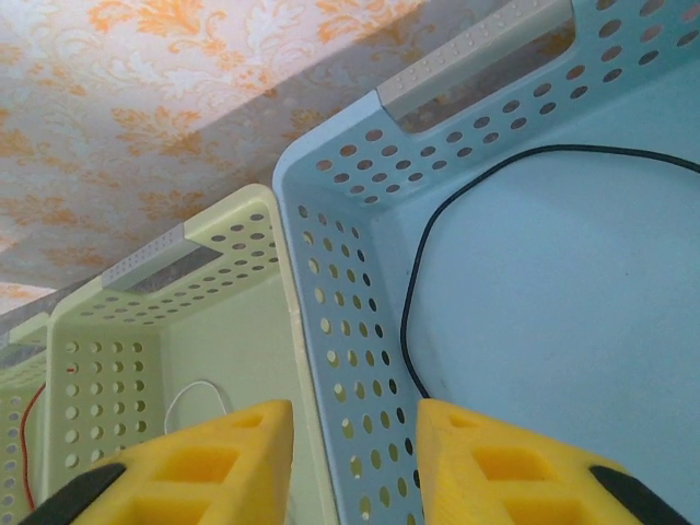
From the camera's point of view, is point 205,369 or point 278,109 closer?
point 278,109

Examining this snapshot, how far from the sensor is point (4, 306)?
0.506 m

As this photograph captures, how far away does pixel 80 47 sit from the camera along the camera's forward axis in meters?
0.186

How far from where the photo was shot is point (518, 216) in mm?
224

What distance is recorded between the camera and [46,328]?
1.010 feet

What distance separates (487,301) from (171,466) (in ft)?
0.610

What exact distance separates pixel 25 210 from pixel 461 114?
12.24 inches

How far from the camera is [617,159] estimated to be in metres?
0.205

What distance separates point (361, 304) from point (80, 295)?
19.1 centimetres

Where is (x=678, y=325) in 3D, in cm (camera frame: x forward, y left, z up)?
(18.1, -13.8, -2.8)

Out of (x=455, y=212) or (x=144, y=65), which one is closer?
(x=144, y=65)

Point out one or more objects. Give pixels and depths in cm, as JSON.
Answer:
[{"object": "blue basket", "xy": [329, 287], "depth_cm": 20.7}]

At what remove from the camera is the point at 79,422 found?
0.921 ft

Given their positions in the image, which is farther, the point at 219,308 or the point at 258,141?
the point at 219,308

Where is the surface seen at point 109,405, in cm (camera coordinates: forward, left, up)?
(30.0, 17.3, -10.4)

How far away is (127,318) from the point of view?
0.316 metres

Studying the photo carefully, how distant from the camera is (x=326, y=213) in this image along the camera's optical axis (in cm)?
23.2
